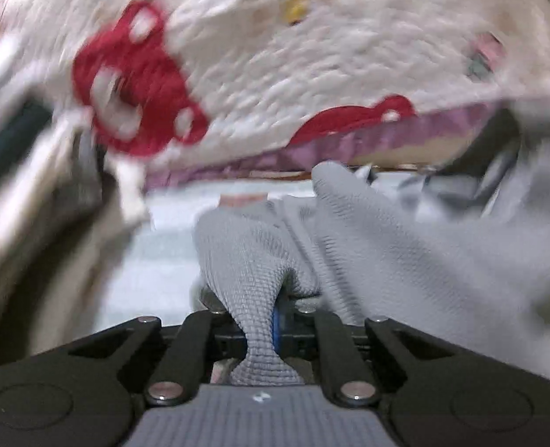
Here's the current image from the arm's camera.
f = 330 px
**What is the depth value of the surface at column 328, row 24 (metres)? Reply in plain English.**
About 0.379 m.

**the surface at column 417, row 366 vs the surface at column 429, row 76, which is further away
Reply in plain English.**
That would be the surface at column 429, row 76.

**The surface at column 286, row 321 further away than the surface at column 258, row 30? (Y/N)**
N

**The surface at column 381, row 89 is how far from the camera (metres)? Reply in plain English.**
It's about 0.425 m away.

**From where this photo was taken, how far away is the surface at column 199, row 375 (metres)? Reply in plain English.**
I'd say 0.066 m.

